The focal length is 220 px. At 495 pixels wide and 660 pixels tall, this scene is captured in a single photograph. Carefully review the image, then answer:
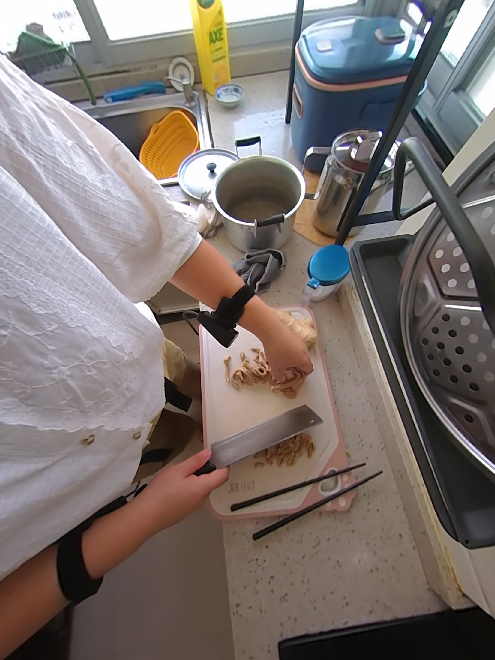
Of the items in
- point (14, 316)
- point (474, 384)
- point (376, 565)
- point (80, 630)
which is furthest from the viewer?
point (80, 630)

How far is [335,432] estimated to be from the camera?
0.409 meters

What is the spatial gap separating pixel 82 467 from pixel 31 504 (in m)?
0.039

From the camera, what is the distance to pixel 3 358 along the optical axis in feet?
0.466

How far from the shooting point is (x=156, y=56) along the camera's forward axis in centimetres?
73.9

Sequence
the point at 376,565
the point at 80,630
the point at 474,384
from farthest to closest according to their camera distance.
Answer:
1. the point at 80,630
2. the point at 376,565
3. the point at 474,384

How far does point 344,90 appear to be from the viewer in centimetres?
46.3

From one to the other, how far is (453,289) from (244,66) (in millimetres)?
1098

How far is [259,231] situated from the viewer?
1.536 ft

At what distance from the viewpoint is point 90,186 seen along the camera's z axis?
0.610ft

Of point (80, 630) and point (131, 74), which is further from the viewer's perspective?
point (80, 630)

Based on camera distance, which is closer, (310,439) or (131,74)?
(310,439)

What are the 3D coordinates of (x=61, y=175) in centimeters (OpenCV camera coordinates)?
(-13.8, -11.4, 16.6)

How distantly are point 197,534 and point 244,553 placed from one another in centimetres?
136.1

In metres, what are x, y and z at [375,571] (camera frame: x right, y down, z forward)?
(0.198, 0.374, 0.348)

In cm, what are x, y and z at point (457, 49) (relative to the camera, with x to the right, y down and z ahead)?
(62.2, -83.2, 66.6)

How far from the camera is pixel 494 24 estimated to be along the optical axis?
445 millimetres

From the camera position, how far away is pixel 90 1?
632 millimetres

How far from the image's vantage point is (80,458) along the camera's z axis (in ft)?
0.654

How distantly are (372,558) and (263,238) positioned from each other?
59.6cm

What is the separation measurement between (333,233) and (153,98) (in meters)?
0.813

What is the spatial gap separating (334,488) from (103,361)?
1.336 feet

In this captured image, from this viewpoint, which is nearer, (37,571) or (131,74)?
(37,571)
